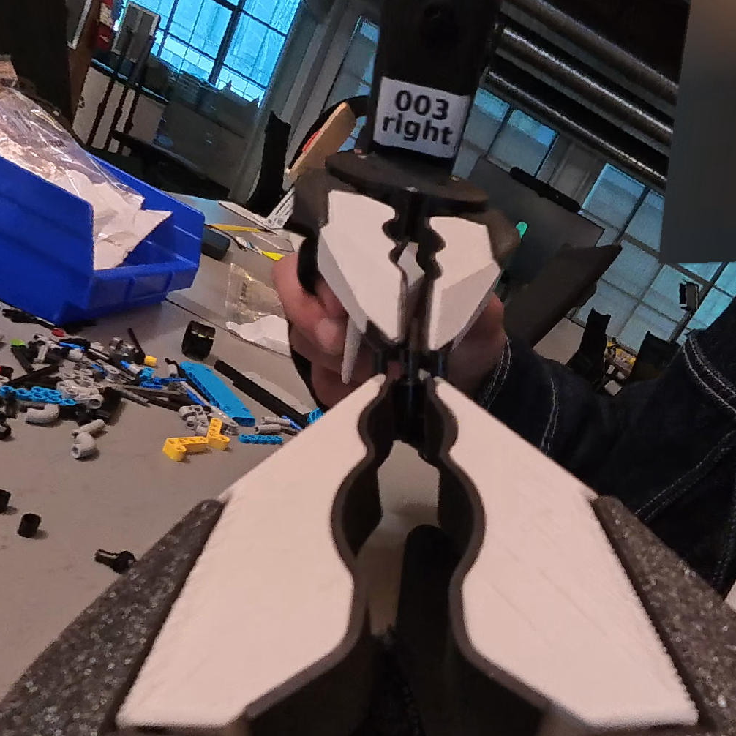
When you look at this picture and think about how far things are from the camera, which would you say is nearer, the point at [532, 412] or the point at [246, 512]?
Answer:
point at [246, 512]
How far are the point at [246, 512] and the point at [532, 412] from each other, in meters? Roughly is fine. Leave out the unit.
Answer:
0.29
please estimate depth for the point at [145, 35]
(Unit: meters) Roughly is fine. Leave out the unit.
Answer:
3.92
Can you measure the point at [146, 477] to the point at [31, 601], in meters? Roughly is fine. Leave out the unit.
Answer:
0.12
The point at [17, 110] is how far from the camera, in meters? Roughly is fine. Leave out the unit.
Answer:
0.57
